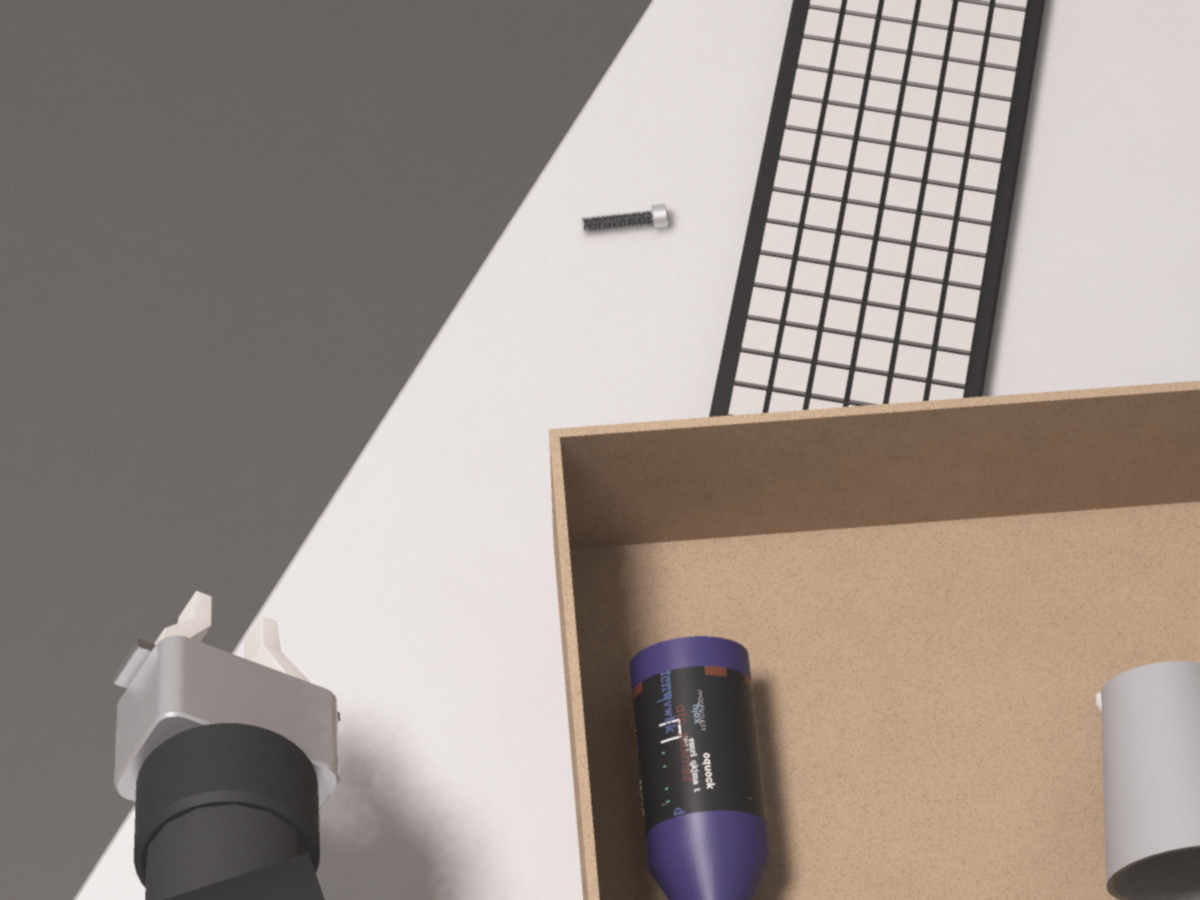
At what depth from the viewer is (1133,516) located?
1590mm

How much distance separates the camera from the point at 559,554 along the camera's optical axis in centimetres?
145.2

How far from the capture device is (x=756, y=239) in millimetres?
1650

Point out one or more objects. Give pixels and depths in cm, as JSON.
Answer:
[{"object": "keyboard", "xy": [880, 205], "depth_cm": 165.9}]

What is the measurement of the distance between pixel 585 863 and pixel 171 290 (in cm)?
126.8

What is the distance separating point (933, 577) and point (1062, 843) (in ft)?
0.478

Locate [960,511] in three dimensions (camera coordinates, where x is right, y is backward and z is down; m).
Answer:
(0.174, -1.581, 0.030)

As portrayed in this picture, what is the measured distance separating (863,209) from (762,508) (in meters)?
0.185

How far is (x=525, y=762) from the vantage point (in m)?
1.536

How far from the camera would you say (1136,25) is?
1726mm

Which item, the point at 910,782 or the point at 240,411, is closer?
the point at 910,782

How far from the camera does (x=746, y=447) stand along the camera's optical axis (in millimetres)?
1503

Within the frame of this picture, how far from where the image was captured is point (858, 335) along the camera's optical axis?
5.330 feet

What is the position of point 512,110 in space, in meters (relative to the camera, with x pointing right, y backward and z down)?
(-0.071, -2.650, -0.274)

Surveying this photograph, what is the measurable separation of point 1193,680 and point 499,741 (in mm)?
322

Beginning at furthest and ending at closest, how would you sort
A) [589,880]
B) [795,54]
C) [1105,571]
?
[795,54], [1105,571], [589,880]

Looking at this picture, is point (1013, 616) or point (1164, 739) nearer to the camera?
point (1164, 739)

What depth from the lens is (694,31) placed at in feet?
5.662
